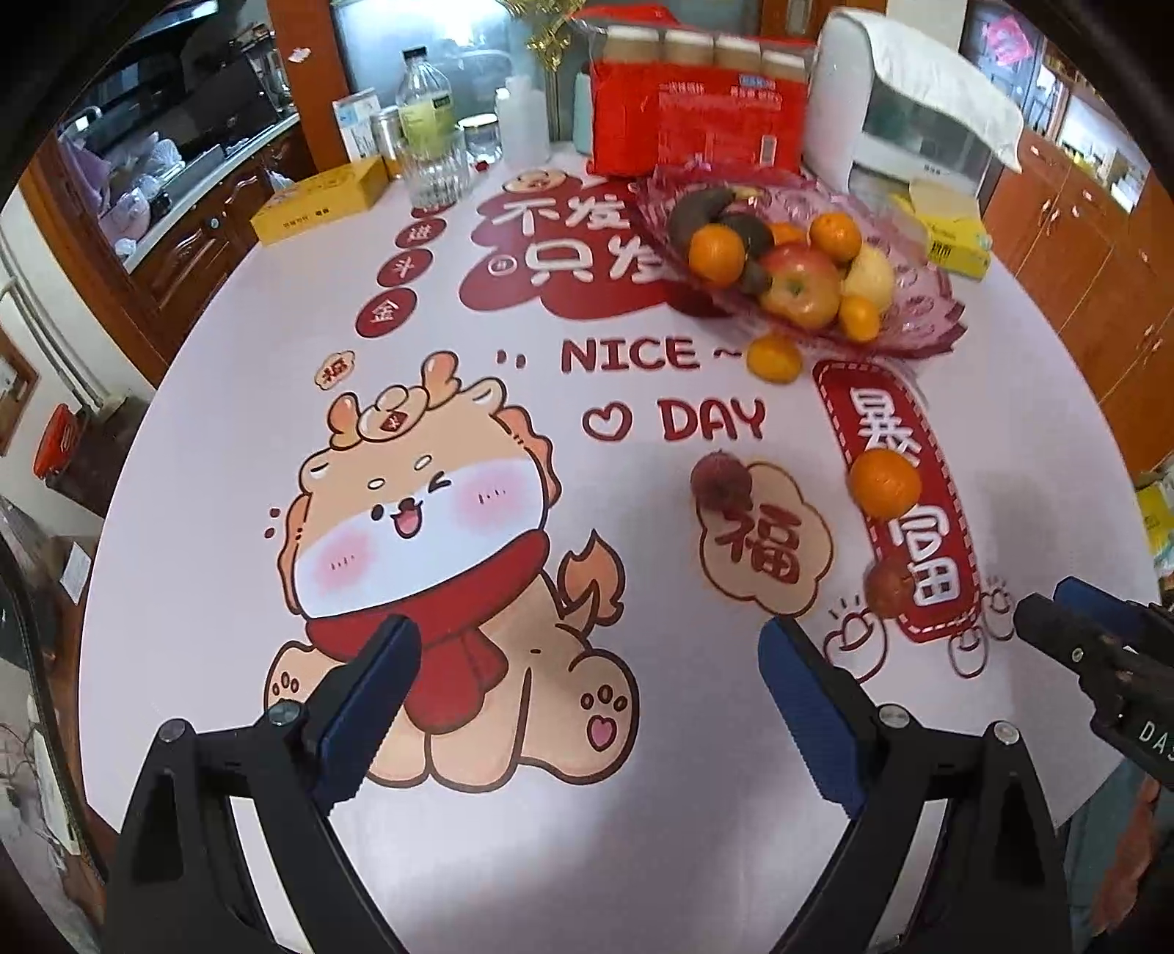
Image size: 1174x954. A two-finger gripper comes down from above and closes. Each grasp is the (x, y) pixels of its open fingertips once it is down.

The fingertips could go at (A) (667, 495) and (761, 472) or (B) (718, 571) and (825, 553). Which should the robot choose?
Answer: A

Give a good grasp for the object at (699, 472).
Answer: [[709, 448], [728, 525]]

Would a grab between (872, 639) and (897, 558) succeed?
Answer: Yes

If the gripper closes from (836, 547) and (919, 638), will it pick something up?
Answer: Yes

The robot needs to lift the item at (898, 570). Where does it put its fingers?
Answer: [[862, 553], [897, 636]]

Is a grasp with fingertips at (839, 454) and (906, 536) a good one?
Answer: Yes

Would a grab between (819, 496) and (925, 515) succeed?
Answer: Yes

